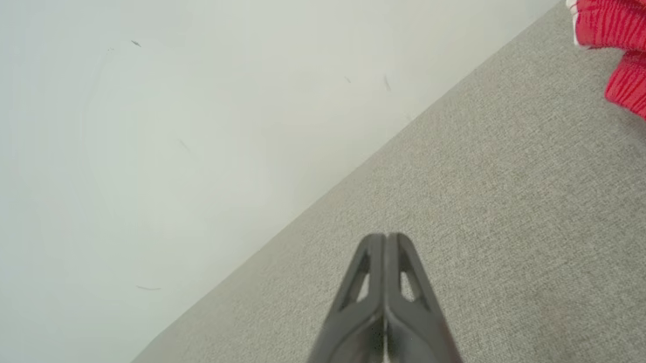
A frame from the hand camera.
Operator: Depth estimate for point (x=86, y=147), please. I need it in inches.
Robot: 25.1 inches
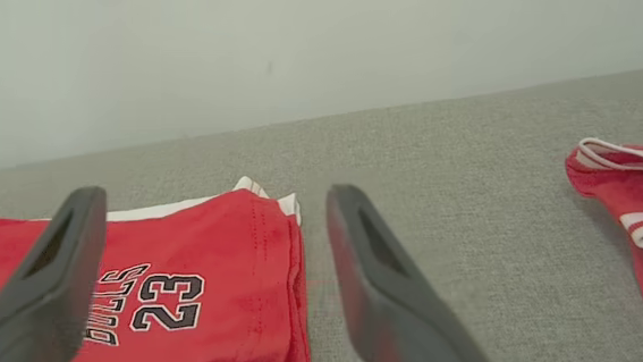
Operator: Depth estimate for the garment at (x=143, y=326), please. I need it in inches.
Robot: 9.4 inches
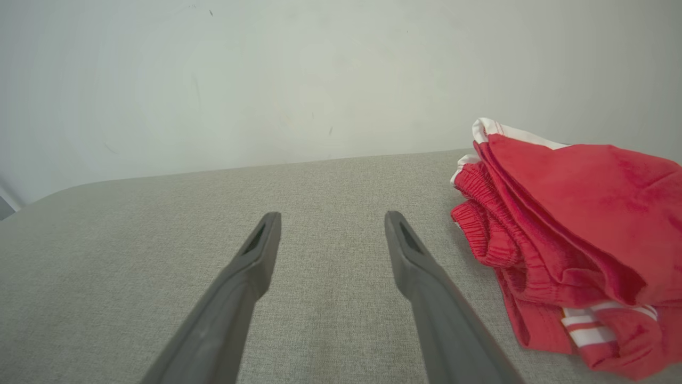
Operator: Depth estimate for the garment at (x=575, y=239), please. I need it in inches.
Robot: 5.3 inches
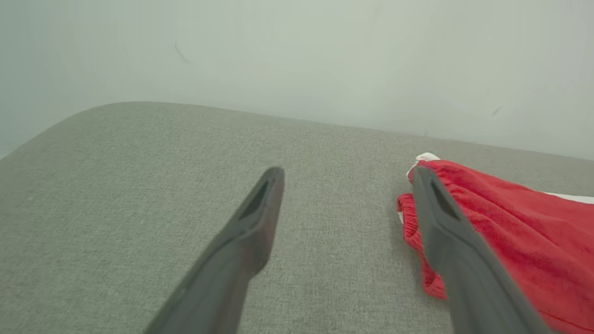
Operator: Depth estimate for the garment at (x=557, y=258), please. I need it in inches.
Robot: 7.5 inches
